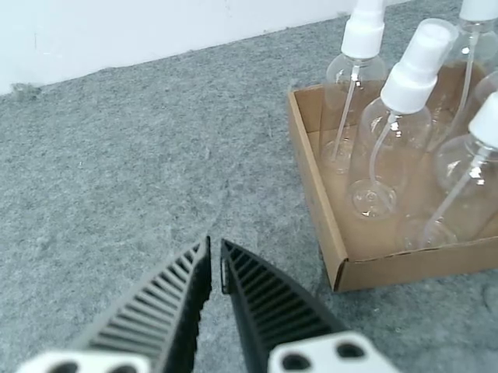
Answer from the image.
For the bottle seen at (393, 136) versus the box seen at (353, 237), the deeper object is the box.
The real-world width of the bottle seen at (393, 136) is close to 4 cm.
